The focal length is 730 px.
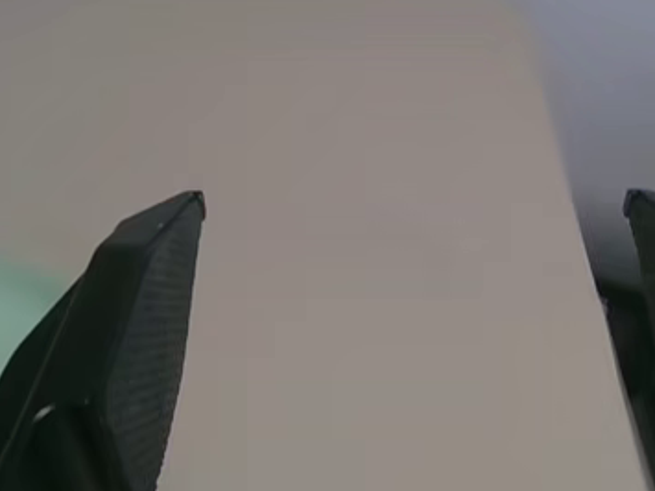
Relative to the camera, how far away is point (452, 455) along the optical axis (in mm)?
363

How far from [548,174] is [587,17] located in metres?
0.492

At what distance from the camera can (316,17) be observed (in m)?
0.651

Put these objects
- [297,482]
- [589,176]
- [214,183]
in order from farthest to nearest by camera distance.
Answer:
1. [589,176]
2. [214,183]
3. [297,482]

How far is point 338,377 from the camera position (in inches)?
14.85

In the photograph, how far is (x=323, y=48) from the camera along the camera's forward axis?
612mm

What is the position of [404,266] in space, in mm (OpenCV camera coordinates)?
(48, 12, 448)

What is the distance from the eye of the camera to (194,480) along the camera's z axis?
1.040 ft

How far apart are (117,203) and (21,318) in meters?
0.096

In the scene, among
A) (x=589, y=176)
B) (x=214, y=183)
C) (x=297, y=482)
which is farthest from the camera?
(x=589, y=176)

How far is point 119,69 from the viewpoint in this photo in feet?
1.676

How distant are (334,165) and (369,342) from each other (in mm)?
150

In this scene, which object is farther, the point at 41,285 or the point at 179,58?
the point at 179,58

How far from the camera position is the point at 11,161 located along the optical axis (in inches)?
16.71

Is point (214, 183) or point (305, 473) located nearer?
point (305, 473)

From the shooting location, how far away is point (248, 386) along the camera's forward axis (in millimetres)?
358

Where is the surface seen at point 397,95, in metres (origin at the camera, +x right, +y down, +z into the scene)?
(0.058, -0.124, 0.591)

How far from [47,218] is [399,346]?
204 mm

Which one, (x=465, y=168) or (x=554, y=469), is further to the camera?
(x=465, y=168)

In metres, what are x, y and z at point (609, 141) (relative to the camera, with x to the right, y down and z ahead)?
(0.432, -0.159, 1.087)

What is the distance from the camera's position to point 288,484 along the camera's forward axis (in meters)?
0.328

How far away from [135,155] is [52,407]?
0.395m

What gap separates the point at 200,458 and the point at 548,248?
28.7 centimetres
